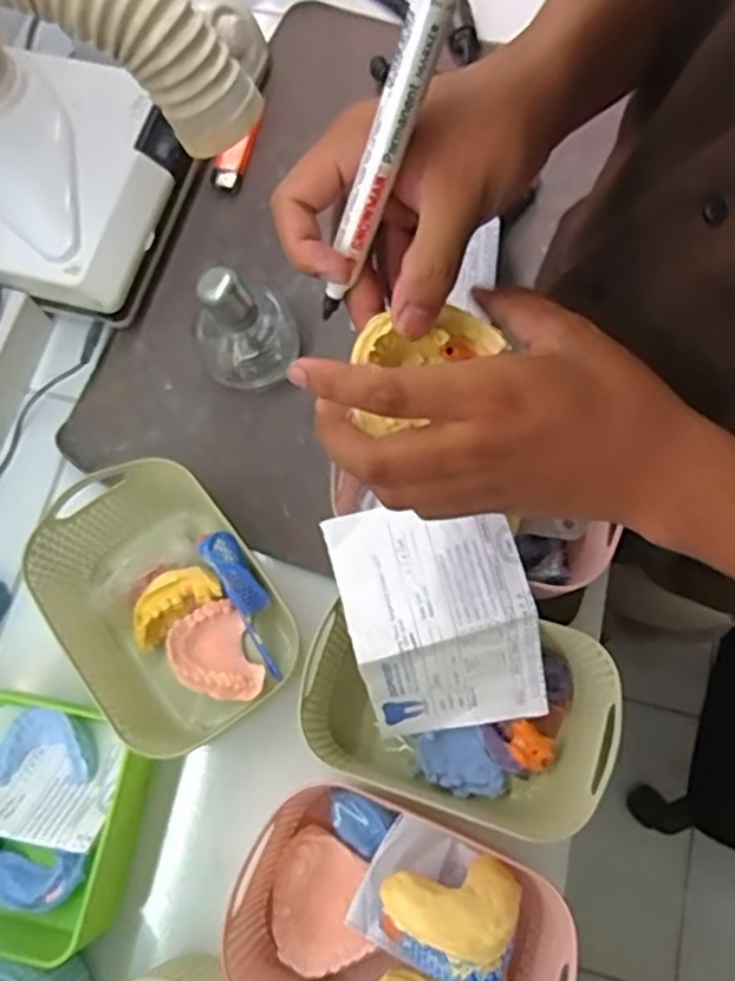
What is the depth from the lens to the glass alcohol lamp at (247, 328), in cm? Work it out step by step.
Opposite edges: (233, 270), (233, 389)
Actual span parallel to the image plane ≈ 8.6 cm
Span in pixels = 389 - 270 = 119 px
Focal length ≈ 750 px
Depth = focal length * actual span / span in pixels = 750 * 8.6 / 119 = 54.2 cm
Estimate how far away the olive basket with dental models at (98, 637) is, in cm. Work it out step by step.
Opposite edges: (78, 481), (238, 721)
Actual span parallel to the image plane ≈ 18.7 cm
Span in pixels = sqrt((238 - 78)^2 + (721 - 481)^2) = 288 px
Depth = focal length * actual span / span in pixels = 750 * 18.7 / 288 = 48.7 cm
